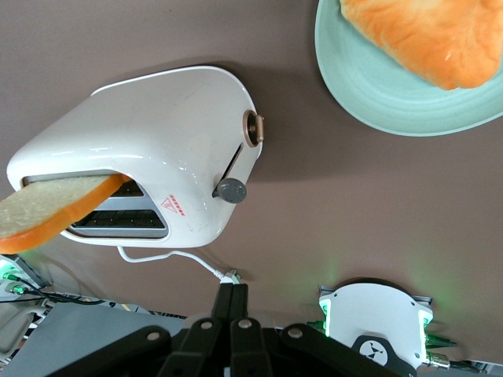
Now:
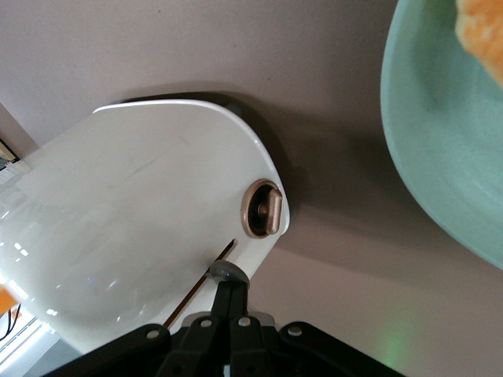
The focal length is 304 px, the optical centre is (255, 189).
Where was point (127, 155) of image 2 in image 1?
[172, 94]
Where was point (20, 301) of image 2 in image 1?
[147, 161]
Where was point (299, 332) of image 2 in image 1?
on the gripper
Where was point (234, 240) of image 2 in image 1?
[241, 144]
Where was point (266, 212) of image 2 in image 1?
[255, 129]
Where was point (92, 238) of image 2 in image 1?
[178, 128]
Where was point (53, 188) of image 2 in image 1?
[130, 114]
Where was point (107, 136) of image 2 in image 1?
[142, 91]
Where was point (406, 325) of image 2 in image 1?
[340, 213]
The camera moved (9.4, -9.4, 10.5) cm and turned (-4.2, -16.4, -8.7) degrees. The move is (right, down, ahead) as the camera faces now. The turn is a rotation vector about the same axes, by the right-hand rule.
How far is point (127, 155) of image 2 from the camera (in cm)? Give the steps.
Match in image 1: (172, 94)
Lens distortion: small
With the camera's turn undone = (172, 94) rotated by (4.2, 16.4, 8.7) degrees = (277, 67)
Shift in x = 277 - 127 = 150 px
Pixels from centre = 277 - 255 = 22 px
Depth = (focal length * move right - pixels from centre * move ahead) / shift = (304 * 9.4 - 22 * 10.5) / 150 = (2857.6 - 231) / 150 = 2626.6 / 150 = 17.5 cm
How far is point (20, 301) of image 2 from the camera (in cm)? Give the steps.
Match in image 1: (147, 161)
Lens distortion: small
With the camera's turn undone = (147, 161) rotated by (4.2, 16.4, 8.7) degrees = (244, 131)
Shift in x = 244 - 20 = 224 px
Pixels from centre = 244 - 255 = -11 px
Depth = (focal length * move right - pixels from centre * move ahead) / shift = (304 * 9.4 - (-11) * 10.5) / 224 = (2857.6 - (-115.5)) / 224 = 2973.1 / 224 = 13.3 cm
